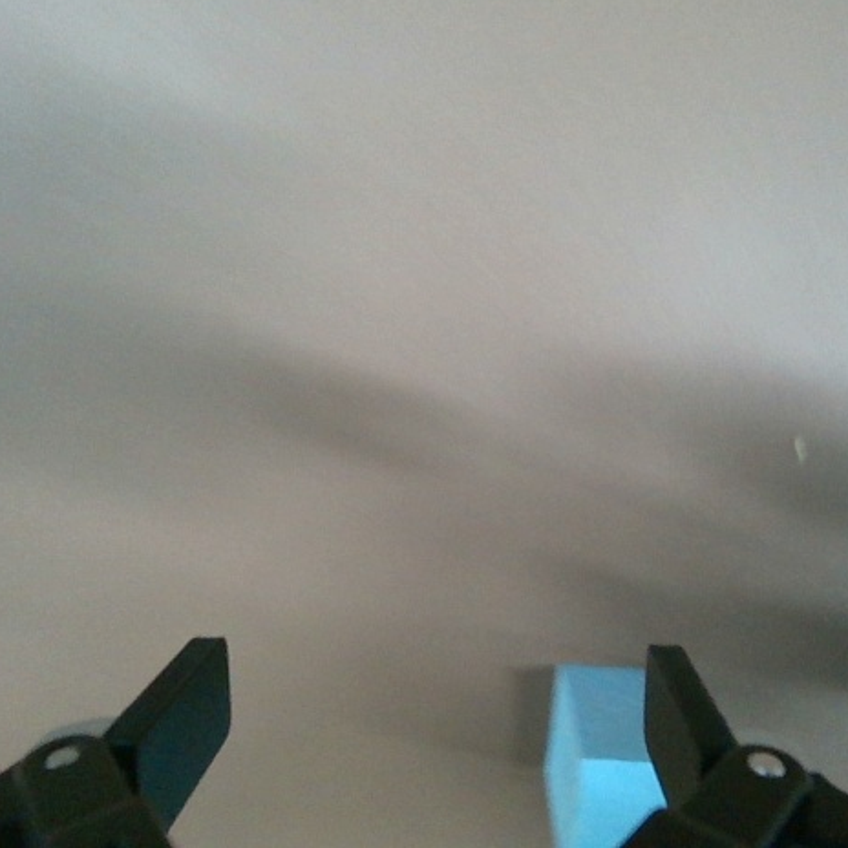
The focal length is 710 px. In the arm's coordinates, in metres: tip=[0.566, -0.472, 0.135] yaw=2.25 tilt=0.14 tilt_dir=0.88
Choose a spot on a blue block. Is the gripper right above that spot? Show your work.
Blue block: at (600, 775)
Where the gripper would land: (448, 496)
Offset right in the image ≈ 0.053 m
Offset up in the image ≈ -0.083 m
Image right, in the arm's axes = (cos(yaw), sin(yaw)) = (cos(2.25), sin(2.25)) = (-0.628, 0.778)
Image up, in the arm's axes = (-sin(yaw), cos(yaw)) = (-0.778, -0.628)
Move = offset right × image right + offset up × image up = 0.053 × (-0.628, 0.778) + (-0.083) × (-0.778, -0.628) = (0.031, 0.093) m
Goal = tip + move = (0.566, -0.472) + (0.031, 0.093) = (0.597, -0.379) m
Length of the move = √(0.031² + 0.093²) = 0.098 m
Lined up (within 0.02 m)? 0.098 ≥ 0.02, so no
